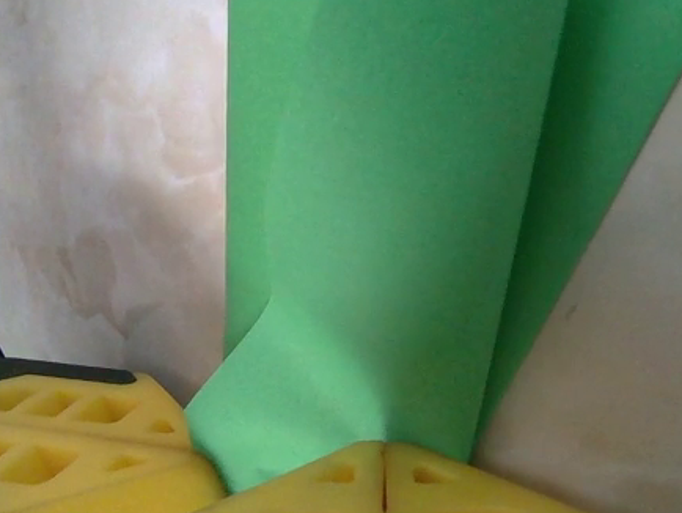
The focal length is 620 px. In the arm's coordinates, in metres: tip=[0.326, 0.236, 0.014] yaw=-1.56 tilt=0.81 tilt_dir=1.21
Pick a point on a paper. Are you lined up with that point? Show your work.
Paper: at (390, 115)
Going straight down, the gripper lands at: (403, 465)
Gap right in the image ≈ 0.008 m (measured in the arm's xy plane; from this camera angle, the point appears left of the landing spot)
Gap up in the image ≈ 0.053 m
Image right, in the arm's axes = (cos(yaw), sin(yaw)) = (cos(-1.56), sin(-1.56)) = (0.011, -1.000)
Image up, in the arm's axes = (-sin(yaw), cos(yaw)) = (1.000, 0.011)
Move = gap right · image right + gap up · image up = 0.008 · (0.011, -1.000) + 0.053 · (1.000, 0.011) = (0.053, -0.007) m
Goal = tip + move = (0.326, 0.236) + (0.053, -0.007) = (0.379, 0.229) m
Length of the move = √(0.053² + (-0.007)²) = 0.053 m
Lined up (within 0.02 m)? 0.053 ≥ 0.02, so no
